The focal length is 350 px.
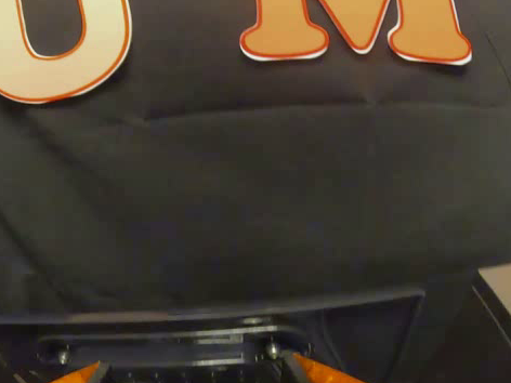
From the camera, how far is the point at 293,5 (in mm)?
411

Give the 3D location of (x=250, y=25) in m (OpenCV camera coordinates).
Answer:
(0.004, -0.259, 0.424)

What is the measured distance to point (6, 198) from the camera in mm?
523

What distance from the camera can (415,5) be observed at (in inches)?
16.27

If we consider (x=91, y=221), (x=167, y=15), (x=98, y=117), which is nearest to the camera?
(x=167, y=15)

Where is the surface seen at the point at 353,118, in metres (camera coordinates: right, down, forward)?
(0.147, -0.124, 0.492)

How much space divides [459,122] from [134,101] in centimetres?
51.6

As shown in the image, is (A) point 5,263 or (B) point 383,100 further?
(A) point 5,263

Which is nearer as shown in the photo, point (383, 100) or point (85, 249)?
point (383, 100)

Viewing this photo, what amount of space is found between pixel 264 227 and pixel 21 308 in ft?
1.947

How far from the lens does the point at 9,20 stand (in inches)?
14.81

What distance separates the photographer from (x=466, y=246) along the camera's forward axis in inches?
23.57

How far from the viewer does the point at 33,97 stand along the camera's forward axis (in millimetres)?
443

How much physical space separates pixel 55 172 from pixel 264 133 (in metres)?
0.346

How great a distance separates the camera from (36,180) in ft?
1.681

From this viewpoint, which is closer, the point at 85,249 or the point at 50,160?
the point at 50,160

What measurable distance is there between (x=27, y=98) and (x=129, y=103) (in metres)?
0.173

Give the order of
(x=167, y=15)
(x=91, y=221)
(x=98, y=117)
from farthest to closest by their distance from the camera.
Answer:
(x=91, y=221) → (x=98, y=117) → (x=167, y=15)

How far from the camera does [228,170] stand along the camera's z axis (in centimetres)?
51.9

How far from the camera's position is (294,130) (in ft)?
1.626

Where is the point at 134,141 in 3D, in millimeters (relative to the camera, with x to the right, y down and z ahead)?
(-176, -88, 492)

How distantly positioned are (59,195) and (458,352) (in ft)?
1.999

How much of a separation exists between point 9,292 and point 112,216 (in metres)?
0.367
